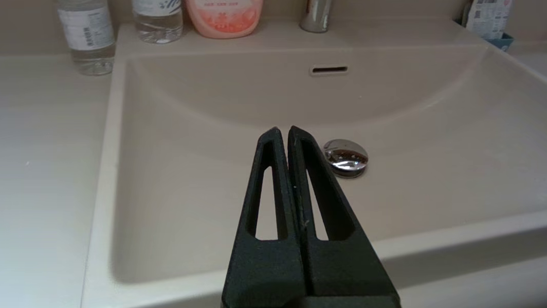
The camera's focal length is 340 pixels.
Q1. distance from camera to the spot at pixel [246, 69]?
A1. 471 mm.

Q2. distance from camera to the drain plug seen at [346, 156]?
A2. 479 mm.

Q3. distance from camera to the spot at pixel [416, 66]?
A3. 546 mm.

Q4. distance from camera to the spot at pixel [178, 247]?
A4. 290 mm.

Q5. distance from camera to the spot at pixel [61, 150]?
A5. 351 mm.

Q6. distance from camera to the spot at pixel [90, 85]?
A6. 443 mm.

